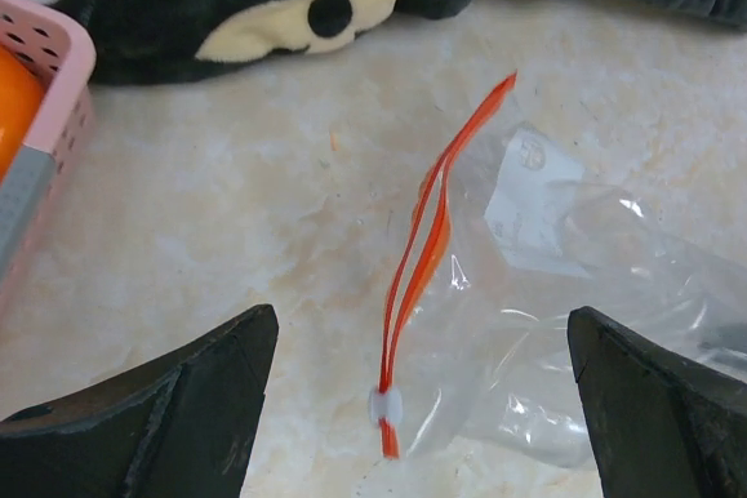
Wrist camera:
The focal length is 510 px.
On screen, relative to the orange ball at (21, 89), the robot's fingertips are lower.
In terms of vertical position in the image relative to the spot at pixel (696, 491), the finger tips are further up.
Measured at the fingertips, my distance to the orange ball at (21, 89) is 9 in.
